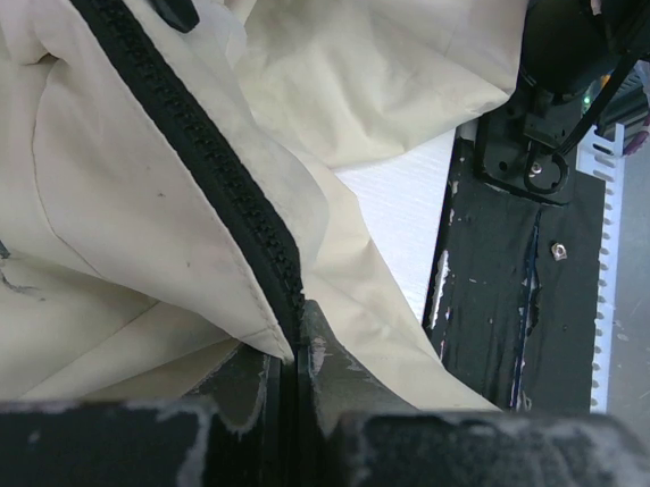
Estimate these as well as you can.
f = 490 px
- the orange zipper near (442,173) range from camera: Not found.
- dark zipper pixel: (185,144)
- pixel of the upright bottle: No upright bottle in this image.
